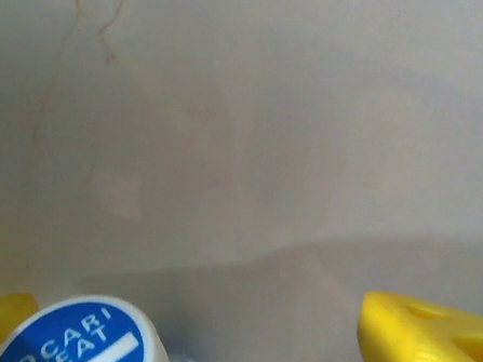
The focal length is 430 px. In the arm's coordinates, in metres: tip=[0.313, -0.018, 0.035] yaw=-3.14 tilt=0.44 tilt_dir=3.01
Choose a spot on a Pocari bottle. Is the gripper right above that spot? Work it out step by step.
Pocari bottle: at (74, 360)
Spot straight below the gripper: (169, 264)
Error right in the picture ≈ -0.027 m
Error up in the picture ≈ 0.018 m (measured in the arm's xy plane; from this camera angle, the point appears below the landing spot)
Picture right, in the arm's axes = (cos(yaw), sin(yaw)) = (cos(-3.14), sin(-3.14)) = (-1.000, -0.002)
Picture up, in the arm's axes = (-sin(yaw), cos(yaw)) = (0.002, -1.000)
Move = error right · picture right + error up · picture up = -0.027 · (-1.000, -0.002) + 0.018 · (0.002, -1.000) = (0.027, -0.018) m
Goal = tip + move = (0.313, -0.018) + (0.027, -0.018) = (0.340, -0.036) m
Length of the move = √(0.027² + (-0.018)²) = 0.032 m
Lined up (within 0.02 m)? 0.032 ≥ 0.02, so no
